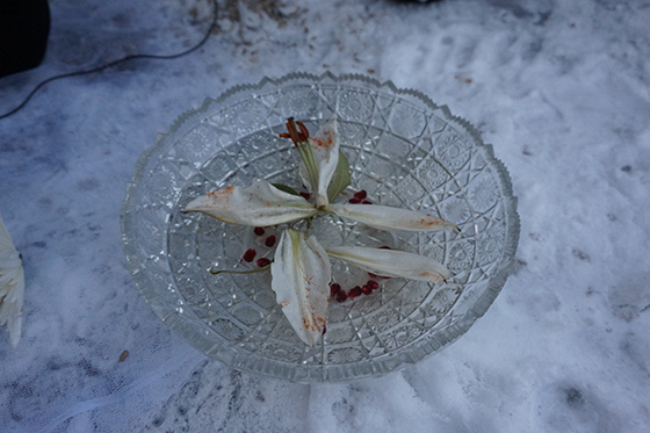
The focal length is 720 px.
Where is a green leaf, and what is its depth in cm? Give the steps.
Location: (339, 178)
Edge pixels: (331, 202), (344, 153)
Size in pixels = sqrt((344 - 331)^2 + (202 - 153)^2) = 51 px
Physical size: about 4.1 cm
Depth = focal length * physical size / size in pixels = 720 * 4.1 / 51 = 57.9 cm
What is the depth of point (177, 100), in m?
0.762
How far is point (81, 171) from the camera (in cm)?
70.7
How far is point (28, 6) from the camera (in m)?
0.716
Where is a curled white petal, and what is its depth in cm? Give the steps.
Location: (252, 206)
Edge pixels: (188, 203), (317, 210)
Size in pixels = sqrt((317 - 188)^2 + (210 - 203)^2) = 129 px
Physical size: about 9.4 cm
Depth = focal length * physical size / size in pixels = 720 * 9.4 / 129 = 52.5 cm
